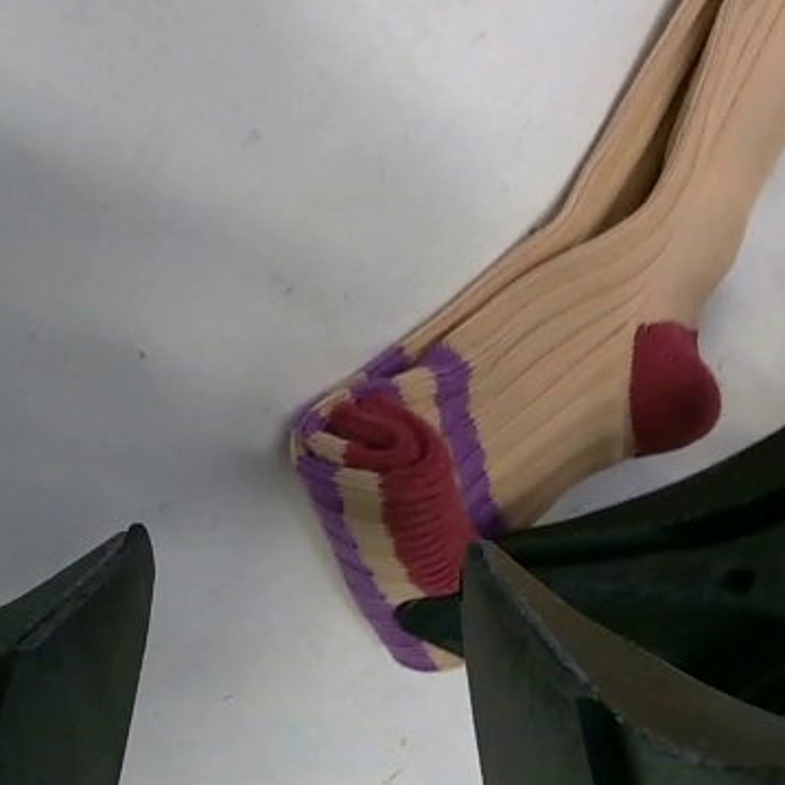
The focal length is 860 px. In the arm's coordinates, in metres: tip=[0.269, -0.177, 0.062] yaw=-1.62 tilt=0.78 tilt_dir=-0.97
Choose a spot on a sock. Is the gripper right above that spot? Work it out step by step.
Sock: pixel (558, 370)
Spot straight below the gripper: (168, 454)
Gap right in the picture ≈ 0.114 m
Gap up in the picture ≈ -0.001 m
Picture right, in the arm's axes = (cos(yaw), sin(yaw)) = (cos(-1.62), sin(-1.62)) = (-0.049, -0.999)
Picture up, in the arm's axes = (-sin(yaw), cos(yaw)) = (0.999, -0.049)
Move = gap right · picture right + gap up · picture up = 0.114 · (-0.049, -0.999) + (-0.001) · (0.999, -0.049) = (-0.007, -0.114) m
Goal = tip + move = (0.269, -0.177) + (-0.007, -0.114) = (0.262, -0.291) m
Length of the move = √((-0.007)² + (-0.114)²) = 0.114 m
Lined up (within 0.02 m)? 0.114 ≥ 0.02, so no
